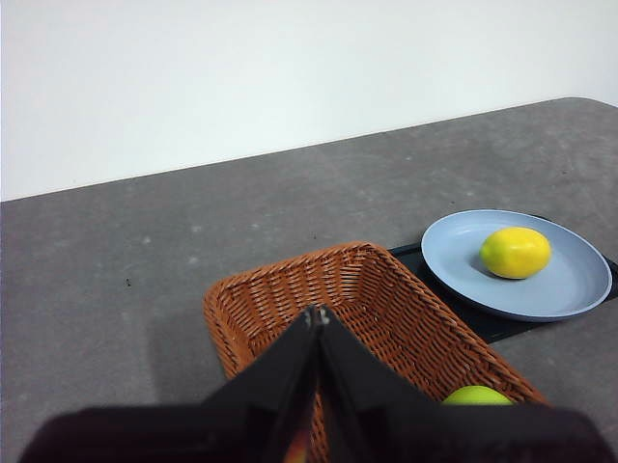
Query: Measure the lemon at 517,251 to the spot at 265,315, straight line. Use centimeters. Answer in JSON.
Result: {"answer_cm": 28.0}
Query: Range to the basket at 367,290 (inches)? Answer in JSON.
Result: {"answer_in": 18.4}
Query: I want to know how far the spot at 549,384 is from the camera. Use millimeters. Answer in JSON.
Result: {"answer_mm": 397}
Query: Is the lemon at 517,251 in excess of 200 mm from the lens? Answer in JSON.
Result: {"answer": true}
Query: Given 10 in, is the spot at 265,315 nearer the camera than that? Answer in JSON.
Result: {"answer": false}
